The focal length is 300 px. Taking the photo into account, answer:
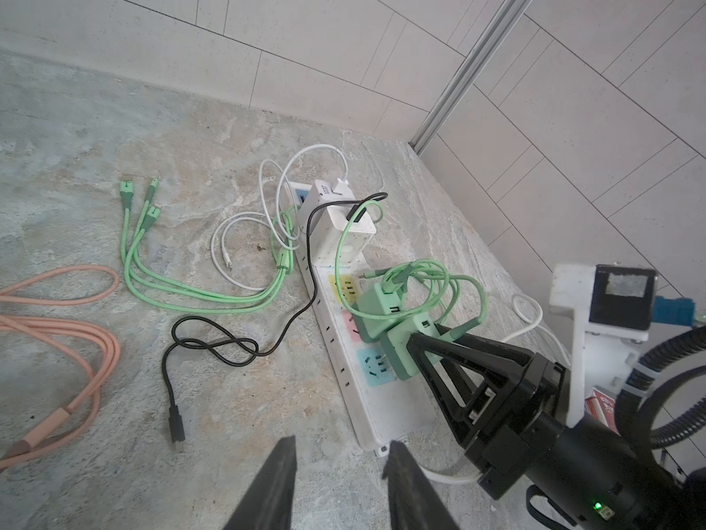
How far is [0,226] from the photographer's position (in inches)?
8.61

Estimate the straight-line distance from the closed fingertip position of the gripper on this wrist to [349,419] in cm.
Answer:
19.7

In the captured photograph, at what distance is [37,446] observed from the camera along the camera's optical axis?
0.154 metres

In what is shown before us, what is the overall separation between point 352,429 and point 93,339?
0.216 m

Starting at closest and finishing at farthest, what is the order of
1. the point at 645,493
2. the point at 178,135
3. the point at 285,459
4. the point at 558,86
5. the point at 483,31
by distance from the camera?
the point at 285,459 < the point at 645,493 < the point at 178,135 < the point at 558,86 < the point at 483,31

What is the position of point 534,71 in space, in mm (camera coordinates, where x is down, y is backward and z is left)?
(-364, -638, -366)

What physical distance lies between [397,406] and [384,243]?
0.820ft

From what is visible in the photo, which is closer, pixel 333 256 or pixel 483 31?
pixel 333 256

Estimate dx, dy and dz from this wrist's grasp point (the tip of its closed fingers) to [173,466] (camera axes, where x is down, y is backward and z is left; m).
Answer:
(0.072, -0.097, 0.116)

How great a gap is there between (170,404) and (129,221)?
0.171 metres

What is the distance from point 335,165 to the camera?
1.742 feet

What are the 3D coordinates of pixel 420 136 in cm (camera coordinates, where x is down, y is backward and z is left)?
(-31.9, -82.1, -17.8)

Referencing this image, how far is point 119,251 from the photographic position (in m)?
0.254

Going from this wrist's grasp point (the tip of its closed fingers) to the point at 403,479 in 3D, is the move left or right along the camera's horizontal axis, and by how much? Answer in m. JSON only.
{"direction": "right", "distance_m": 0.017}

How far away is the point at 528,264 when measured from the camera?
0.674 meters

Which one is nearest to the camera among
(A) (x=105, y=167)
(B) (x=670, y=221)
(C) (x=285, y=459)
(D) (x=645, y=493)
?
(C) (x=285, y=459)

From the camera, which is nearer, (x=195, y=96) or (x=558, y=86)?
(x=195, y=96)

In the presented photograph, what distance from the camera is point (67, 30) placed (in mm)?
356

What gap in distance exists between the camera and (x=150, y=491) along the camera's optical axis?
17.6 centimetres

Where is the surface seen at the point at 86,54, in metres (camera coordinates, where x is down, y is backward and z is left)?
(-0.252, -0.378, 0.342)

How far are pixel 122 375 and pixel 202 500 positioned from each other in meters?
0.100

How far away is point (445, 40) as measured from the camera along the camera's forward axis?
2.111 feet

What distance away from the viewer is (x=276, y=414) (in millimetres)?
241

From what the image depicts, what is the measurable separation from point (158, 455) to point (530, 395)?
0.243m

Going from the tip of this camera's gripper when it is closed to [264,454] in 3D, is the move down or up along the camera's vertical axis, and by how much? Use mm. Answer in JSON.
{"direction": "down", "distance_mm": 82}

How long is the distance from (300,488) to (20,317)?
222mm

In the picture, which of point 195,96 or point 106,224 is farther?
point 195,96
